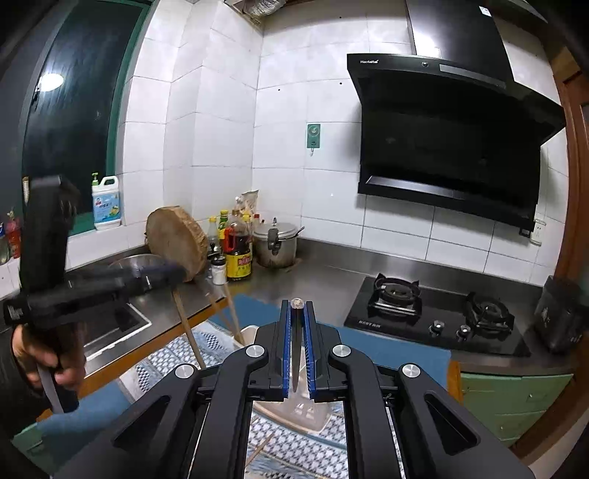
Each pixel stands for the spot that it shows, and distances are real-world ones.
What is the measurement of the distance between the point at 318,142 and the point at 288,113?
244 mm

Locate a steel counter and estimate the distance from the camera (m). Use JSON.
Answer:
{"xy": [324, 273], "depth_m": 1.063}

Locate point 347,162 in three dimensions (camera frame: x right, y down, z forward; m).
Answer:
(0.256, -0.419, 0.999)

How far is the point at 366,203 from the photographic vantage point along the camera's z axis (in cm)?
101.5

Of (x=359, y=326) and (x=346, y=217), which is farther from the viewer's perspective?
(x=346, y=217)

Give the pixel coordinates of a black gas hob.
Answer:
[434,317]

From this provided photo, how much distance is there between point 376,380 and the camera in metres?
0.06

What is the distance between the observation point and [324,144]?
1.02 metres

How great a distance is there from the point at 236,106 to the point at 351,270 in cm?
104.4

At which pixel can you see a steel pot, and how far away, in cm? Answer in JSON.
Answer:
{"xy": [276, 241], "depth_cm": 95.4}

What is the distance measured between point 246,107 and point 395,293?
118.1cm

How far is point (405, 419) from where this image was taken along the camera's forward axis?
4.8cm

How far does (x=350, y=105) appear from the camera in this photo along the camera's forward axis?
90.6cm

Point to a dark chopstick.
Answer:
(295,350)

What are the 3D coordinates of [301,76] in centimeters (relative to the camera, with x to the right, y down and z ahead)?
(4.3, -94.1, 95.4)

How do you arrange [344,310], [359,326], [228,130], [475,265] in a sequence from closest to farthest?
[359,326]
[344,310]
[475,265]
[228,130]

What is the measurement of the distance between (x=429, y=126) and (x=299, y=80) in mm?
715

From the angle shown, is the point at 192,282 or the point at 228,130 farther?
the point at 228,130

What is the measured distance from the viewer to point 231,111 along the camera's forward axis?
3.190 ft

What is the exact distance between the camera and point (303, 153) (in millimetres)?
1085

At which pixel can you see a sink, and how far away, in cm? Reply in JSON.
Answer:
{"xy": [122, 324], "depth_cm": 55.0}

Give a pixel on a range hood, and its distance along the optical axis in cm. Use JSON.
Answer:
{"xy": [449, 140], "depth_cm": 68.9}

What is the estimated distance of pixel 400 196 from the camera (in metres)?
0.88
